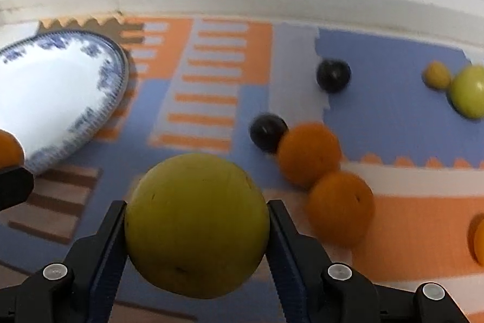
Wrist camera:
* **grip width for the large yellow-green fruit:** 4.5 cm
* **which farther the green apple or the large yellow-green fruit:** the green apple
* **the green apple @ column 472, row 90 / the large yellow-green fruit @ column 197, row 224 distance:** 27.5 cm
